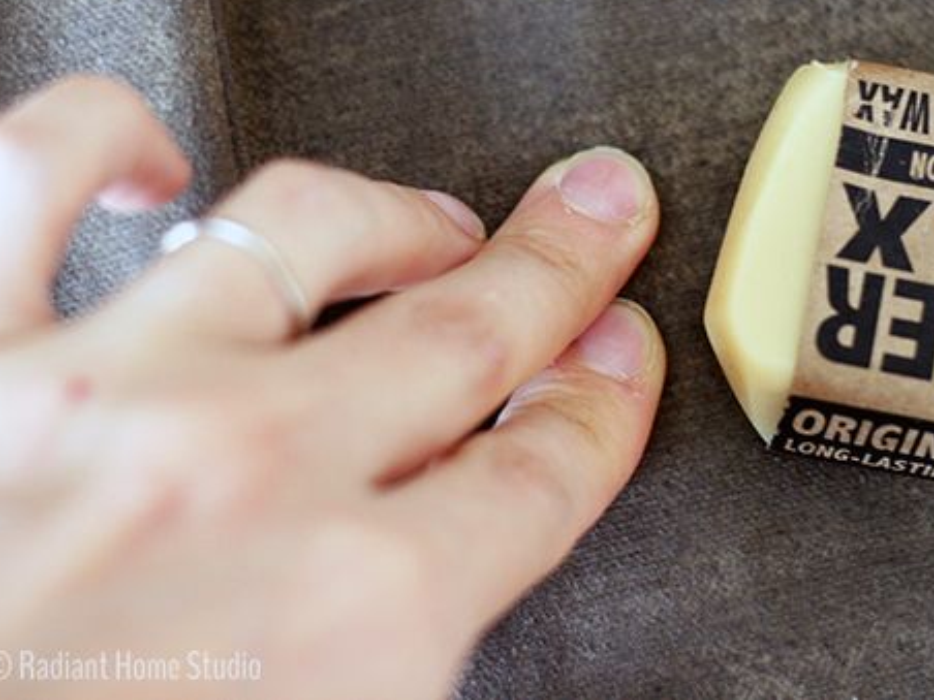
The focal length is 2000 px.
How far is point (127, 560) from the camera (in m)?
0.20
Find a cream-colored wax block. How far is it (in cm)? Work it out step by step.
Location: (775, 242)
Opposite edges: (751, 420), (813, 65)
Size in pixels = √((813 - 751)² + (420 - 65)²) = 360 px
Physical size ≈ 4.7 cm
Depth = focal length · physical size / size in pixels = 2000 · 4.7 / 360 = 26.1 cm
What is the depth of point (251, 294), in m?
0.21
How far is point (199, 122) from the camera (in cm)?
26.4
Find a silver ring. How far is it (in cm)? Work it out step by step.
Location: (253, 248)
Opposite edges: (180, 221), (310, 308)
Size in pixels = √((310 - 180)² + (308 - 221)²) = 156 px
Physical size ≈ 1.7 cm
Depth = focal length · physical size / size in pixels = 2000 · 1.7 / 156 = 21.8 cm
